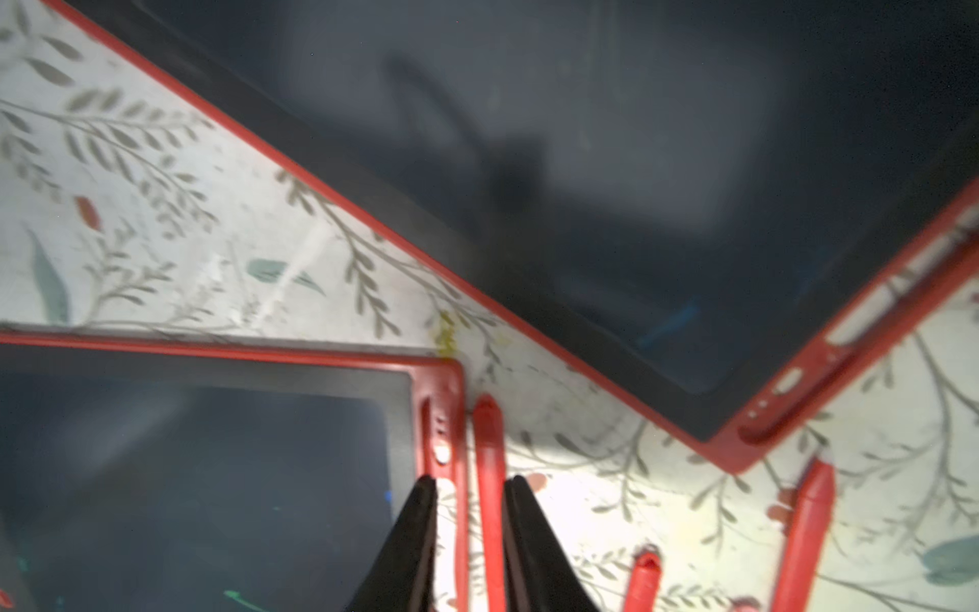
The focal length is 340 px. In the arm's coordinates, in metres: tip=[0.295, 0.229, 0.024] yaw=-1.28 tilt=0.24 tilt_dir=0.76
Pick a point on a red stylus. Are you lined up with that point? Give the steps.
Red stylus: at (488, 439)
Spot straight below the gripper: (481, 463)
Error right in the image ≈ 0.002 m
Error up in the image ≈ 0.008 m
Image right, in the arm's axes = (cos(yaw), sin(yaw)) = (cos(-1.28), sin(-1.28)) = (0.287, -0.958)
Image up, in the arm's axes = (-sin(yaw), cos(yaw)) = (0.958, 0.287)
Move = error right × image right + error up × image up = 0.002 × (0.287, -0.958) + 0.008 × (0.958, 0.287) = (0.008, 0.000) m
Goal = tip + move = (0.295, 0.229) + (0.008, 0.000) = (0.303, 0.229) m
Distance to move = √(0.008² + 0.000²) = 0.008 m
Lined up (within 0.02 m)? 0.008 < 0.02, so yes
